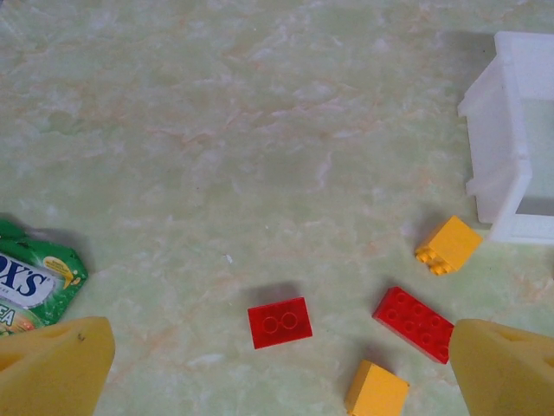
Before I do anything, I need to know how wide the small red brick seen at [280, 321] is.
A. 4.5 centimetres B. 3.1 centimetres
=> B.
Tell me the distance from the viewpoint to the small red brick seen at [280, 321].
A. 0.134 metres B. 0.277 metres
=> B.
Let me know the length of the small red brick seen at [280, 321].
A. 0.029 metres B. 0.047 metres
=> B.
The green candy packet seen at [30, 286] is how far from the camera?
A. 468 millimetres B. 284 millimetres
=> B.
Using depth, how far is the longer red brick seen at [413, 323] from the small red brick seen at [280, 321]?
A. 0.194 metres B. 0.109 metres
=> B.
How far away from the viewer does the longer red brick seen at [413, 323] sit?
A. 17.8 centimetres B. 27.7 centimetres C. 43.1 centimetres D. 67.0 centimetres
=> B.
